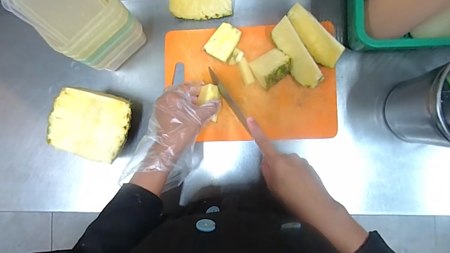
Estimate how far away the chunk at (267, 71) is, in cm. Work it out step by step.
Edge pixels: (256, 79), (288, 56)
Physical size ≈ 6.6 cm
Size in pixels = √((288 − 256)² + (79 − 56)²) = 39 px
Focal length ≈ 240 px
Depth = focal length × physical size / size in pixels = 240 × 6.6 / 39 = 40.6 cm
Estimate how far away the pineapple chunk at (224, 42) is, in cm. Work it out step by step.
Edge pixels: (233, 26), (213, 56)
Physical size ≈ 6.3 cm
Size in pixels = √((233 − 213)² + (56 − 26)²) = 36 px
Depth = focal length × physical size / size in pixels = 240 × 6.3 / 36 = 42.0 cm
